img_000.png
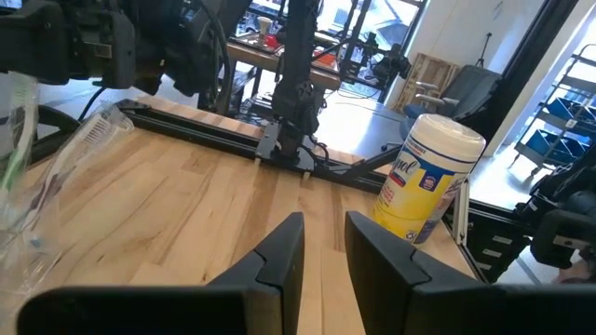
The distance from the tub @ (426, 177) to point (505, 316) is 44cm.
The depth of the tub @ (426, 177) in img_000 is 45cm.
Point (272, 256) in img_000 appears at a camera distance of 7cm.
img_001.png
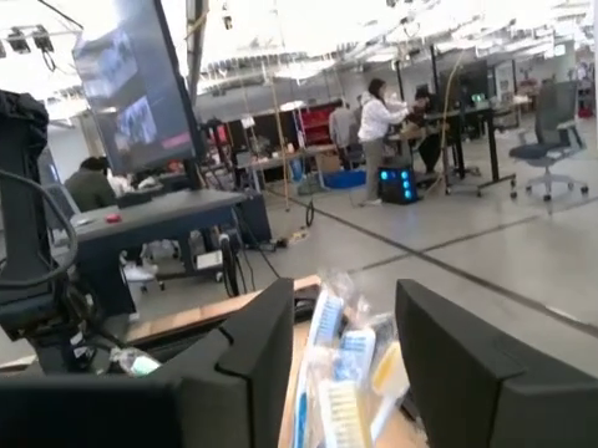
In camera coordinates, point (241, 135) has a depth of 551cm.
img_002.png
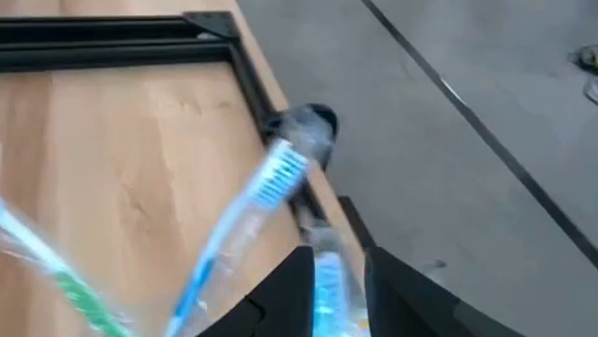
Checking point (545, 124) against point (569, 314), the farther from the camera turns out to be point (545, 124).
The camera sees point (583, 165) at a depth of 195cm.
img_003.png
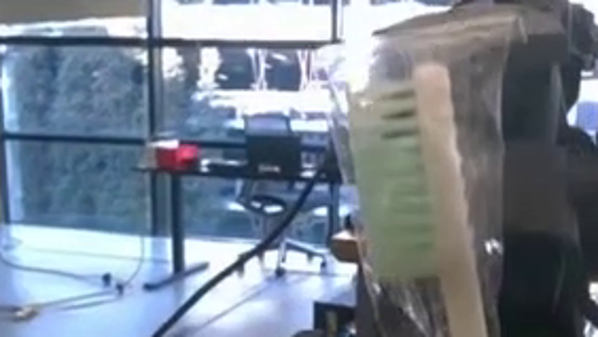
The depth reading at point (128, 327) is 371cm.
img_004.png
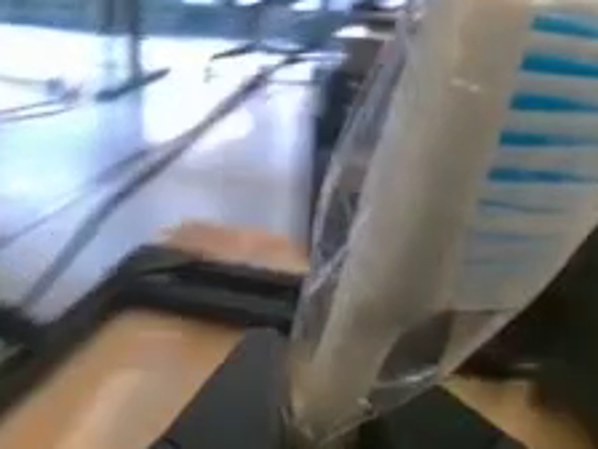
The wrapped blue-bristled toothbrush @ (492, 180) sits 7cm from the camera.
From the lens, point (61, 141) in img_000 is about 49cm away.
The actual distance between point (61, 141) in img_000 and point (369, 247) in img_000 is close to 58cm.
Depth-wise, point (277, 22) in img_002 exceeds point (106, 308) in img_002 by 218cm.
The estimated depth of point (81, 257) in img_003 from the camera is 488cm.
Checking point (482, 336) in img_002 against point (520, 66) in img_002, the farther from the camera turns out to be point (520, 66) in img_002.
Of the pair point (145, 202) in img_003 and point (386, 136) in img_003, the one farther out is point (145, 202) in img_003.
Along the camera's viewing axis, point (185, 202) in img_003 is 471cm out.
